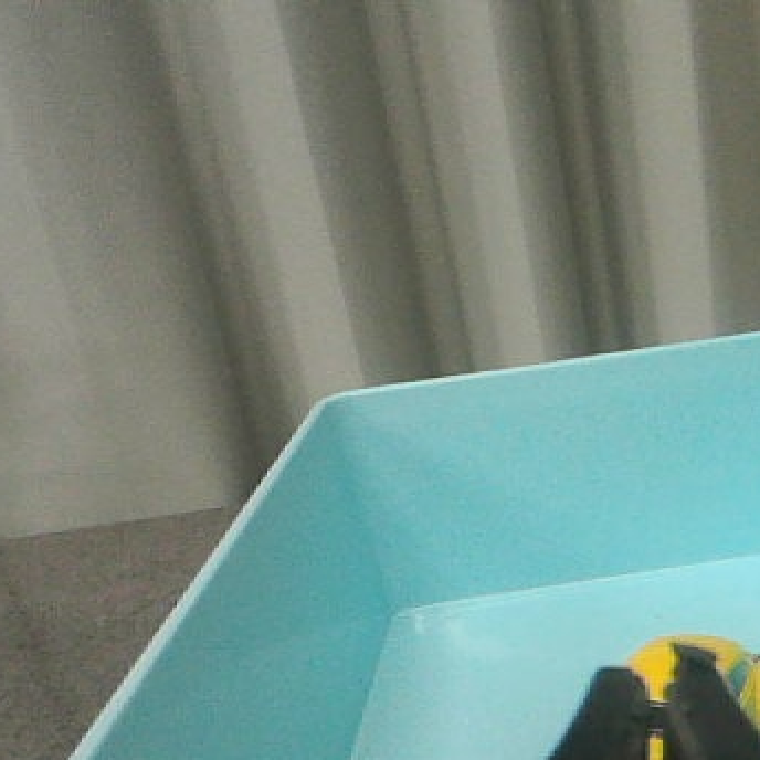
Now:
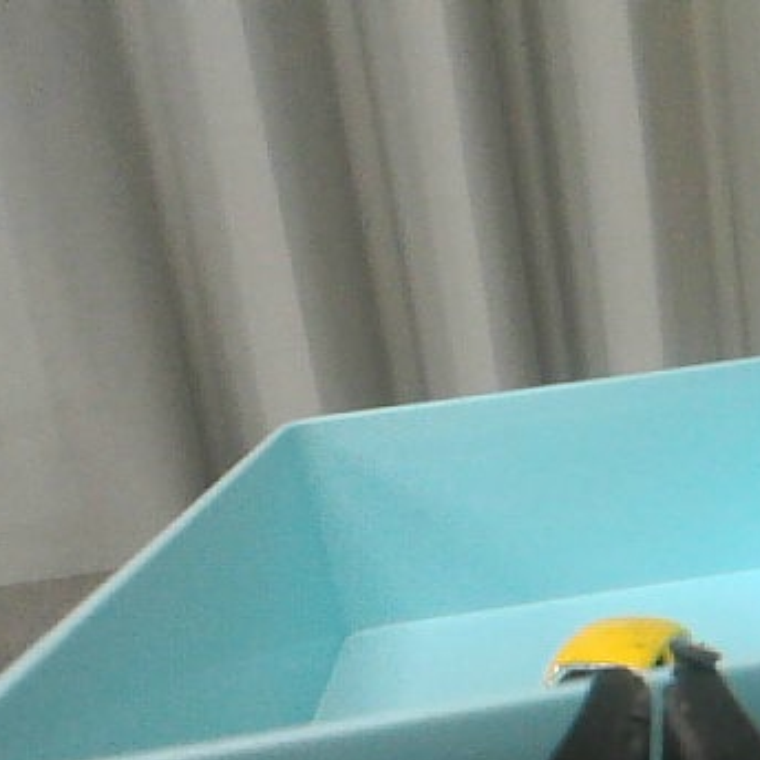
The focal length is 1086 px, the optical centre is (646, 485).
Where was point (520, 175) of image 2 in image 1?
[562, 101]
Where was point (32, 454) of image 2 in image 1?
[66, 399]
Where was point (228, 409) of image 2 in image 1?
[263, 351]
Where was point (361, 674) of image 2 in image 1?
[409, 662]
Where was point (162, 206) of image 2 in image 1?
[186, 137]
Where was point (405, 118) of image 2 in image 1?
[439, 41]
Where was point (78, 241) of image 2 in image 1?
[101, 179]
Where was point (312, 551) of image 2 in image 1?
[356, 534]
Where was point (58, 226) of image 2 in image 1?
[80, 163]
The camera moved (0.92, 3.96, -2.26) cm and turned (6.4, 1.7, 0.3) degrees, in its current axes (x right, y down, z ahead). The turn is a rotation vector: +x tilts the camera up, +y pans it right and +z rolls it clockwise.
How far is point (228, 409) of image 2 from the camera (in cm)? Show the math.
Same point in image 1: (263, 351)
Lens distortion: small
Corrected for the turn = (263, 351) rotated by (-6.4, -1.7, -0.3) degrees = (229, 474)
Shift in y = 474 - 409 = 65 px
Pixels from centre = 474 - 485 = -11 px
Depth = (focal length · move down - pixels from centre · move ahead) / shift = (1086 · 3.96 - (-11) · (-2.26)) / 65 = (4300.56 - 24.86) / 65 = 4275.7 / 65 = 65.8 cm
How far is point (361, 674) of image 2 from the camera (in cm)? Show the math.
Same point in image 1: (409, 662)
Lens distortion: small
Corrected for the turn = (409, 662) rotated by (-6.4, -1.7, -0.3) degrees = (370, 793)
Shift in y = 793 - 674 = 119 px
Pixels from centre = 793 - 485 = 308 px
Depth = (focal length · move down - pixels from centre · move ahead) / shift = (1086 · 3.96 - 308 · (-2.26)) / 119 = (4300.56 - (-696.08)) / 119 = 4996.64 / 119 = 42.0 cm
